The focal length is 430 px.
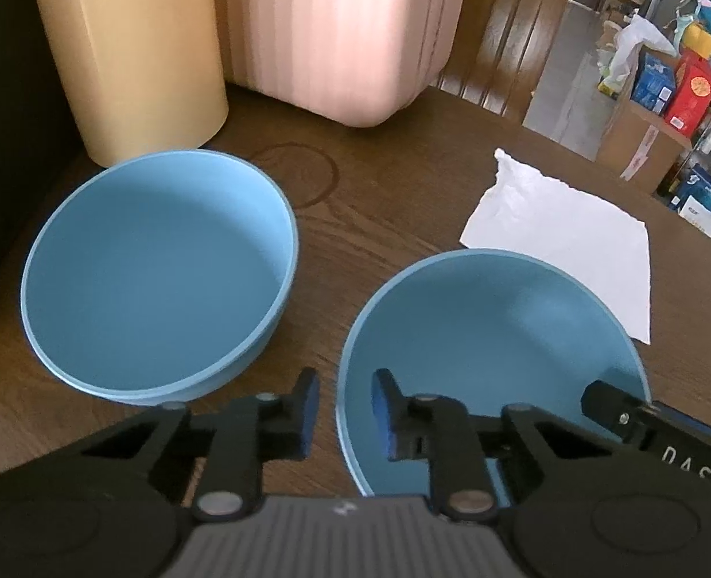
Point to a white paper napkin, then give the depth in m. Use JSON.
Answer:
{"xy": [568, 235], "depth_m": 0.320}

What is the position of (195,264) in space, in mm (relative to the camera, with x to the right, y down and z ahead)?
(-101, -15, 260)

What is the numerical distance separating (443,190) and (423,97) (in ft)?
0.447

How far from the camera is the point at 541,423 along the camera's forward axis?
0.278 feet

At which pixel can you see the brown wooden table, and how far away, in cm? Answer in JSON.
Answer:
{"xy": [396, 188], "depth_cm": 33.0}

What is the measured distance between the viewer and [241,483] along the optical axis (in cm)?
6.4

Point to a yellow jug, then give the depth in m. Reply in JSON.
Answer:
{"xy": [120, 33], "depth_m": 0.222}

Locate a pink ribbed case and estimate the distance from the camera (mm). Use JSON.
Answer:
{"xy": [345, 6], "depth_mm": 256}

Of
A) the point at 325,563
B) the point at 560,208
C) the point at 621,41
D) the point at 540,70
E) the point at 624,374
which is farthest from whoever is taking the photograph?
the point at 621,41

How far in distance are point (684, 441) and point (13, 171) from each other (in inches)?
17.45

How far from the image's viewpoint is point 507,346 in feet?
0.760

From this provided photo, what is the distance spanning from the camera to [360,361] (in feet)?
0.598

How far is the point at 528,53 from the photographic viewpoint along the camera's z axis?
0.458 meters

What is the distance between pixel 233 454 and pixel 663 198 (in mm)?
2075

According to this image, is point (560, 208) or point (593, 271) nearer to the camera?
point (593, 271)

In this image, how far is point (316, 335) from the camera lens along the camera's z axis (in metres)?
0.257

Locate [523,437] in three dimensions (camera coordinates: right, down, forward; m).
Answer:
(0.034, 0.030, 0.079)

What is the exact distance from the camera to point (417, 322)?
21.6 centimetres

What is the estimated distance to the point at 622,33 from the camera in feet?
4.729

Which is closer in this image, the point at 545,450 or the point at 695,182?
the point at 545,450

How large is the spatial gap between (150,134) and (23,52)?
13.4 cm
